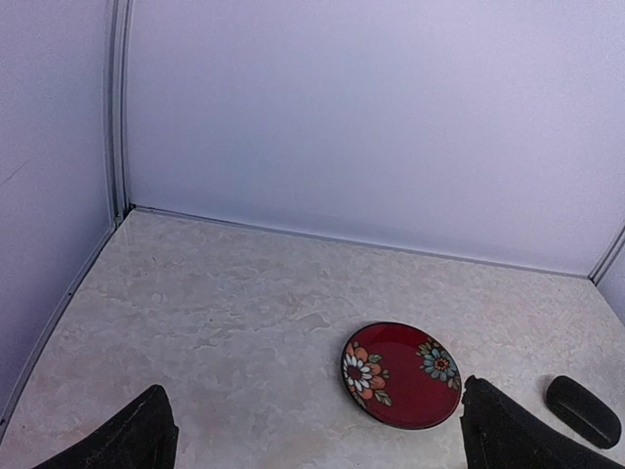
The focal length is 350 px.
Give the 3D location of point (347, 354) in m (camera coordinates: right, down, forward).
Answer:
(0.040, 0.142, 0.397)

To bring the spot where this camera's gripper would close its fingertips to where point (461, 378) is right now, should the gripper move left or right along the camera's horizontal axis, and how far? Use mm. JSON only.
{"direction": "right", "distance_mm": 199}

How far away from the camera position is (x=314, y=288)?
0.506m

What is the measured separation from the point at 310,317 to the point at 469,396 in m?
0.375

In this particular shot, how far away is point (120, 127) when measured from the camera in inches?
18.92

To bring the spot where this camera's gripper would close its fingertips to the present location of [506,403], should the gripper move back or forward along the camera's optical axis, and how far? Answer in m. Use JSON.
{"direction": "back", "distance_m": 0.021}

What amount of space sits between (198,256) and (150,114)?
24.0 cm

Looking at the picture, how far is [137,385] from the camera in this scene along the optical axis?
0.315 m

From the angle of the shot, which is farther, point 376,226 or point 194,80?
point 376,226

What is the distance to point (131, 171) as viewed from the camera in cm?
53.9

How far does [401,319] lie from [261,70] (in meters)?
0.418

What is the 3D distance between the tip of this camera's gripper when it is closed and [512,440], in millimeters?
56

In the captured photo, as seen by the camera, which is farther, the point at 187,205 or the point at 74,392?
the point at 187,205

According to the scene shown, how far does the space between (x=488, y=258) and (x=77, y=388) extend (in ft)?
2.504

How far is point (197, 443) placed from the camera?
28.3 cm

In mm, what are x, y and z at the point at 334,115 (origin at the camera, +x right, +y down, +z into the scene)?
(32, -182, 506)

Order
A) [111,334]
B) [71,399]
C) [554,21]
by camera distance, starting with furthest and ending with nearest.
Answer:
[554,21]
[111,334]
[71,399]

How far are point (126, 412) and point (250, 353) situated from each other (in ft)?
1.085

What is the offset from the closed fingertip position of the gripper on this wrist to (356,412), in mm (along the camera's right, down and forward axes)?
(47, 147, 255)

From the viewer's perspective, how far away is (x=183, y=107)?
0.484 metres

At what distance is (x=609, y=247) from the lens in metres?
0.701

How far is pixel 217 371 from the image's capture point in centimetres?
35.8

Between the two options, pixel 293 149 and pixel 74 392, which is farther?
pixel 293 149

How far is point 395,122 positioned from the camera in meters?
0.515

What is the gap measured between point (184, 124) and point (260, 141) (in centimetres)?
12.6

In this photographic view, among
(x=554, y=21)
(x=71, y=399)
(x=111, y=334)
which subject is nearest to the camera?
(x=71, y=399)

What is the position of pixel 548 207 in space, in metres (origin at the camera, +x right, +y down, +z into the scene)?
(0.501, -0.059, 0.618)
